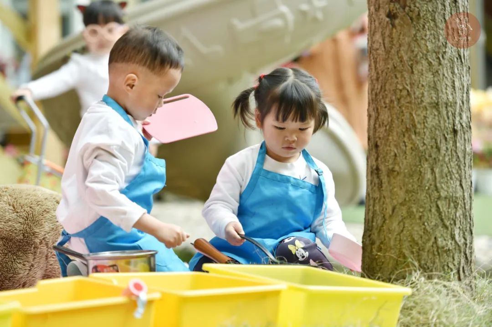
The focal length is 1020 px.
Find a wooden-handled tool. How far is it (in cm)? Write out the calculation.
Pixel: (212, 252)
Opposite edges: (194, 242), (238, 263)
Size in the image = sqrt((238 - 194)**2 + (263 - 242)**2) = 49 px
Physical size ~ 11.8 cm
Depth = focal length * physical size / size in the image = 1020 * 11.8 / 49 = 245.6 cm
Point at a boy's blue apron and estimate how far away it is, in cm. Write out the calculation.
Pixel: (140, 197)
Opposite edges: (123, 250), (143, 138)
Size in the image = sqrt((143 - 123)**2 + (250 - 138)**2) = 114 px
Physical size ~ 26.8 cm
Depth = focal length * physical size / size in the image = 1020 * 26.8 / 114 = 239.8 cm
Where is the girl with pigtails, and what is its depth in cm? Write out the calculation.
Pixel: (276, 179)
Opposite edges: (264, 261), (291, 68)
Size in the image = sqrt((291 - 264)**2 + (261 - 68)**2) = 195 px
Physical size ~ 49.5 cm
Depth = focal length * physical size / size in the image = 1020 * 49.5 / 195 = 258.9 cm
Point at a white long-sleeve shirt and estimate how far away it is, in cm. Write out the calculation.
Pixel: (241, 178)
Opposite edges: (215, 185), (337, 203)
Size in the image = sqrt((337 - 215)**2 + (203 - 185)**2) = 123 px
Physical size ~ 31.7 cm
Depth = focal length * physical size / size in the image = 1020 * 31.7 / 123 = 262.9 cm
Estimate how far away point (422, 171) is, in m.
2.312
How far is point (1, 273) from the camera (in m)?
2.655
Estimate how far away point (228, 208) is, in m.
2.567
